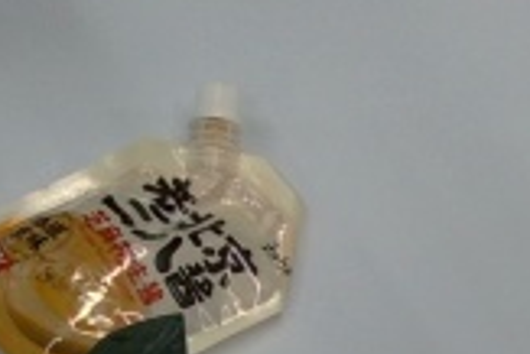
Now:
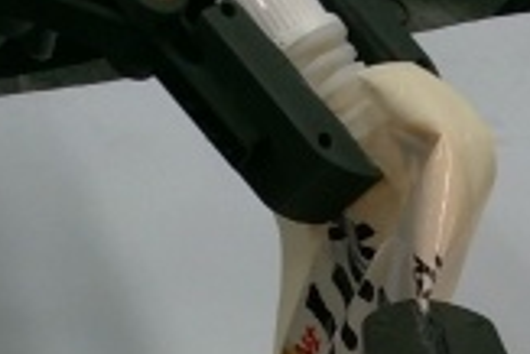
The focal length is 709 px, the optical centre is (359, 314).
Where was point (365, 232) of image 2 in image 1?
moved
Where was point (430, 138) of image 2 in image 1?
moved
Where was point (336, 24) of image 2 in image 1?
moved
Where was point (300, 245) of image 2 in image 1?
moved
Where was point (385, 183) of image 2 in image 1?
moved
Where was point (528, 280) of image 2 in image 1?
[332, 69]
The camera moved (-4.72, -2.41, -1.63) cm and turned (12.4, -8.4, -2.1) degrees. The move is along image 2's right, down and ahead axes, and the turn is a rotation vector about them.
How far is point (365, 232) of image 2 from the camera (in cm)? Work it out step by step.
Same point in image 1: it moved, so can't triangulate
Estimated depth ≈ 12.3 cm
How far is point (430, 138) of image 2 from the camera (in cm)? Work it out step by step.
Same point in image 1: it moved, so can't triangulate
Estimated depth ≈ 11.0 cm
